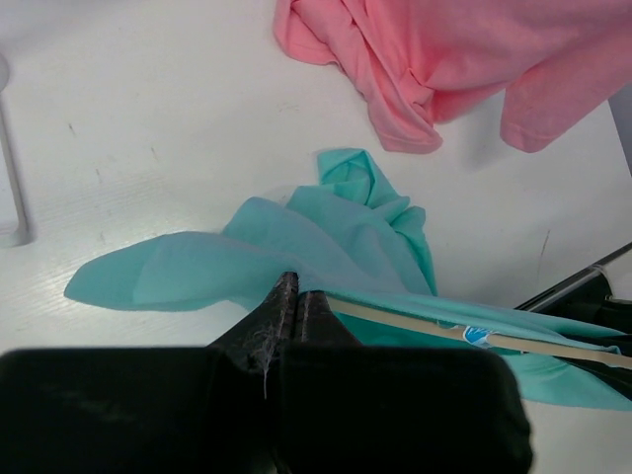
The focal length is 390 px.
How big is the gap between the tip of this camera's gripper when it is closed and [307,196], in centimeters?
33.6

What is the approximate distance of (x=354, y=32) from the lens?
19.10 inches

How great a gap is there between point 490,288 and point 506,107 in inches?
10.59

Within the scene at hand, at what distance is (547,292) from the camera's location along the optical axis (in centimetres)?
61.3

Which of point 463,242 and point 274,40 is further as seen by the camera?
point 463,242

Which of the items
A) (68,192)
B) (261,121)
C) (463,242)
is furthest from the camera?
(463,242)

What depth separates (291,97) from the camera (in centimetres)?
49.8

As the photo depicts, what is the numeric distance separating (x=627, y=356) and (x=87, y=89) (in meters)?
0.55

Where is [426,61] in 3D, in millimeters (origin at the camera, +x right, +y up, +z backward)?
(145, 236, -508)

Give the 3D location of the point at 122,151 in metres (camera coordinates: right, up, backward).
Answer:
(-0.220, 0.101, -0.438)

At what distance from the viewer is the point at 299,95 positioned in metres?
0.50

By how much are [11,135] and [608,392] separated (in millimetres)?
605

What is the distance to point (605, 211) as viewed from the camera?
657 millimetres

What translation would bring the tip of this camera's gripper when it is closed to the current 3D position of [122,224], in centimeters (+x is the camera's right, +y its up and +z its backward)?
(-21.2, 3.5, -28.7)

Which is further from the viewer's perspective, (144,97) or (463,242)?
(463,242)

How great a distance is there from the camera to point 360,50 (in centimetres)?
49.1

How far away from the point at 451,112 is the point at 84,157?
1.508ft

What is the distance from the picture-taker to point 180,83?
1.505 feet

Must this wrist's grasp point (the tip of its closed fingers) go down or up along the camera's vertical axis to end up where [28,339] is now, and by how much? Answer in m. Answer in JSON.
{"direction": "down", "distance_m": 0.088}

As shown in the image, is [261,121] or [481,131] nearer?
[261,121]

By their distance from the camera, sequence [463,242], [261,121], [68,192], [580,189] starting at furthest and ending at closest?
[580,189] → [463,242] → [261,121] → [68,192]

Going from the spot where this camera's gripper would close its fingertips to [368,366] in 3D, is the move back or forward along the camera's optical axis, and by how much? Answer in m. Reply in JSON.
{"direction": "back", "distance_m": 0.116}

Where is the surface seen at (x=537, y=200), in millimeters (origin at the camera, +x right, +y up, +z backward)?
(353, 63, -613)

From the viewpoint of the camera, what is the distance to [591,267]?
641mm

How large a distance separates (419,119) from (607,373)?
0.34 m

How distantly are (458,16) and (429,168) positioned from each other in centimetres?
19.8

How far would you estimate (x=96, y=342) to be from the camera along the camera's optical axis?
426 millimetres
